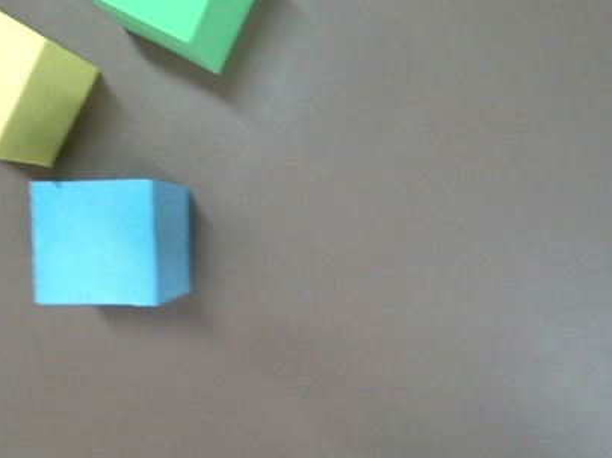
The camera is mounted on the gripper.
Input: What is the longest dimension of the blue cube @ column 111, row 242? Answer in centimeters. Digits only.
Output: 8.4
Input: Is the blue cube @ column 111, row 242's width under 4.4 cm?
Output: no
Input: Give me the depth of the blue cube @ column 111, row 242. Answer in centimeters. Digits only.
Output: 27.3
